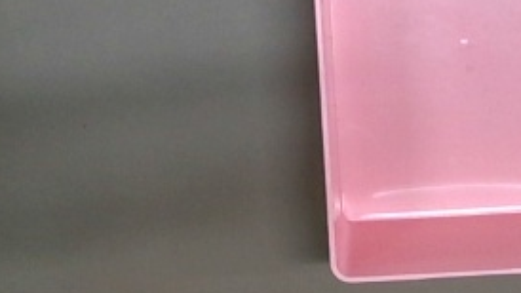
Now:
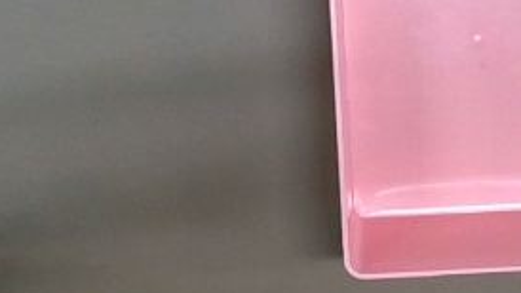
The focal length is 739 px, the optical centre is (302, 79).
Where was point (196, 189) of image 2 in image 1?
[185, 193]
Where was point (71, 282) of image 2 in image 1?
[60, 286]
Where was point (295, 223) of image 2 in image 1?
[284, 227]
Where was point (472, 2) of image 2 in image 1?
[459, 6]
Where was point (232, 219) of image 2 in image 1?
[221, 223]
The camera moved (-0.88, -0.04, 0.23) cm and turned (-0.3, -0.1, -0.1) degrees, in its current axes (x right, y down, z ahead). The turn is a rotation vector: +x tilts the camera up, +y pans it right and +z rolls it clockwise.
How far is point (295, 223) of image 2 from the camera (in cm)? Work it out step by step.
Match in image 1: (284, 227)
Lens distortion: small
With the camera's turn undone = (284, 227) rotated by (0.3, 0.1, 0.1) degrees = (285, 223)
Disparity in x = 285 − 295 = -10 px
Pixels from centre = 285 − 302 = -17 px
Depth = (focal length × move right − pixels from centre × move ahead) / disparity = (739 × (-0.88) − (-17) × 0.23) / (-10) = (-650.32 − (-3.91)) / (-10) = -646.41 / (-10) = 64.6 cm
